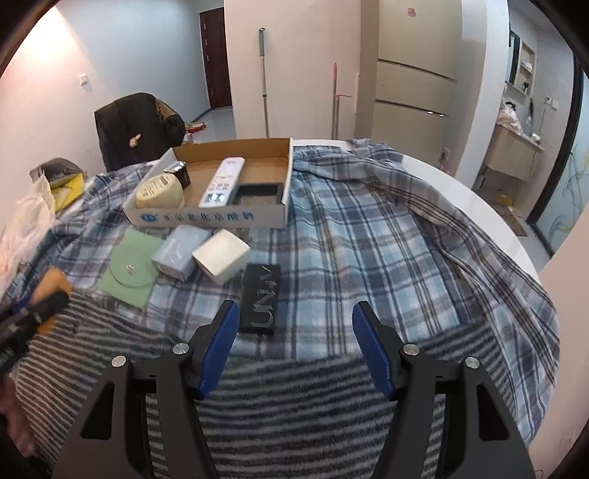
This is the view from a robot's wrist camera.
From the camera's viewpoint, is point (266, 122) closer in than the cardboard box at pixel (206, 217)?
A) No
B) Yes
A)
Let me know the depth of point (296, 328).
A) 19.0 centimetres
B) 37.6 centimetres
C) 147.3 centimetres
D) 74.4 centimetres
A)
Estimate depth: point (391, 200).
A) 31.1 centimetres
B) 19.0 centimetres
A)
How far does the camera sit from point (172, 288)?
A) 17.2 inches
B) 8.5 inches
B)
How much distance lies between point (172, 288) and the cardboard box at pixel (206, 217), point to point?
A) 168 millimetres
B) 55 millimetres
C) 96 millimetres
C)
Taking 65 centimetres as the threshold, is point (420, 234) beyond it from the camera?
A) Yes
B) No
B)
